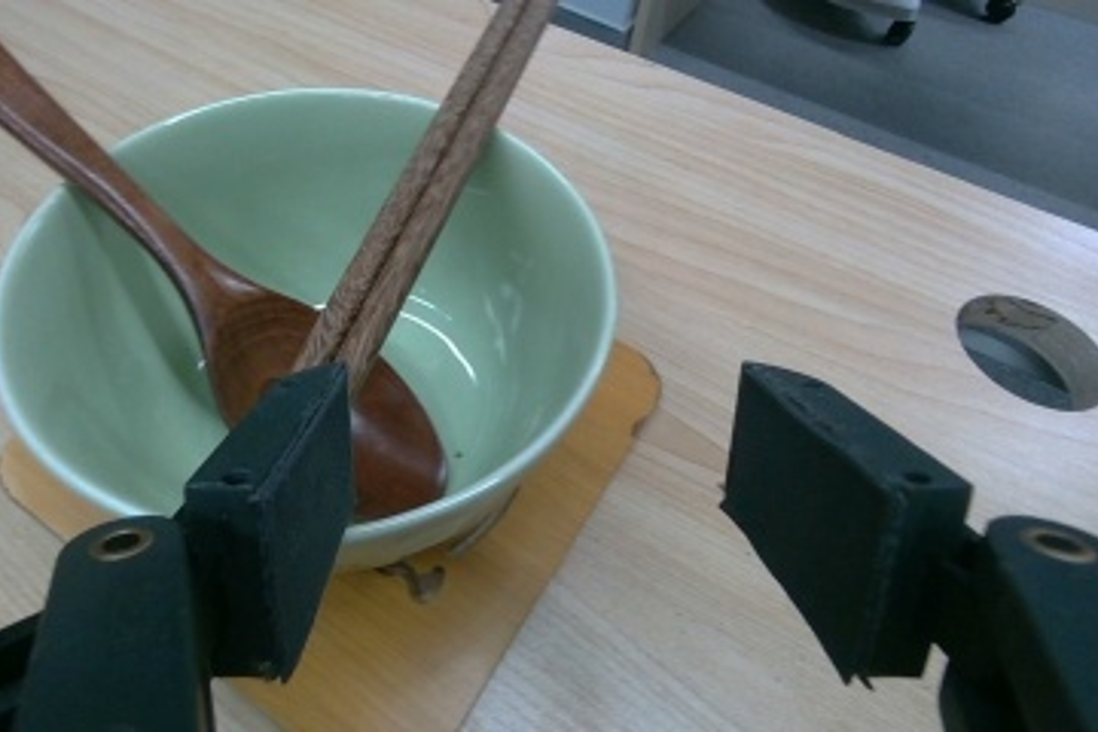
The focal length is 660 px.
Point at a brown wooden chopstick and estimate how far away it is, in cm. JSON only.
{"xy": [355, 321], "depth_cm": 13.2}
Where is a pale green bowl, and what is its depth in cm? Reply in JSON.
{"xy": [269, 169], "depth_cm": 17.4}
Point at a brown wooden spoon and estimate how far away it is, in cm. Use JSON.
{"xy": [251, 324], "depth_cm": 15.2}
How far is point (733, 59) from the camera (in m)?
1.46
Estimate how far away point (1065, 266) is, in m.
0.25
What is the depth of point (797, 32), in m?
1.54
